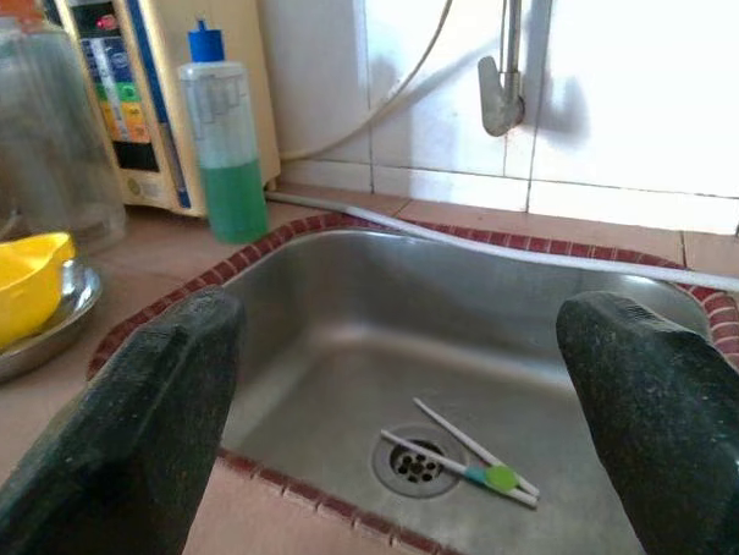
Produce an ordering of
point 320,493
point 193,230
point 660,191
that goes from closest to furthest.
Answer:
point 320,493 < point 660,191 < point 193,230

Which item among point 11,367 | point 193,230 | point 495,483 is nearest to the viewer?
point 11,367

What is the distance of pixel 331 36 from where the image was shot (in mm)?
559

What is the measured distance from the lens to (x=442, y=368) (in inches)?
21.67

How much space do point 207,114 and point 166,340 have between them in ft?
1.384

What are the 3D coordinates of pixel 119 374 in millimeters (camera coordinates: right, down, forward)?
(-33, 13, 64)

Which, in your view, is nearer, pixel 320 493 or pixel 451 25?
pixel 320 493

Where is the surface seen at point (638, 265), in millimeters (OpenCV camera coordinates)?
(227, -10, 414)

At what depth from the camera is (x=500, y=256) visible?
47.2 cm

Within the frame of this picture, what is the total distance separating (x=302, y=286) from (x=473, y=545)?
0.307 meters

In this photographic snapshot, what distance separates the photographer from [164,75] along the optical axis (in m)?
0.454

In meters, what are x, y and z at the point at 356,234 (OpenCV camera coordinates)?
(-0.015, -0.049, 0.547)

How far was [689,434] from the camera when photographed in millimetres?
64

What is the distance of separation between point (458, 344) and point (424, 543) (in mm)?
343

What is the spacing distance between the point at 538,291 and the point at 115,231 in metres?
0.443

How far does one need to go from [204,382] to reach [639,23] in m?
0.499

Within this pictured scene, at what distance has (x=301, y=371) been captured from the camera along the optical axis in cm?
55.7

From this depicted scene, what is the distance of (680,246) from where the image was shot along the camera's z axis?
1.473ft

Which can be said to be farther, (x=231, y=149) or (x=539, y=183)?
(x=539, y=183)

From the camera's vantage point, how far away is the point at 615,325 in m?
0.082

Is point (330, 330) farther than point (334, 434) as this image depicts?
Yes

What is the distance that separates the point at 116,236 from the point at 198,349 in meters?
0.512

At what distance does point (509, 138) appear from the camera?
0.517m
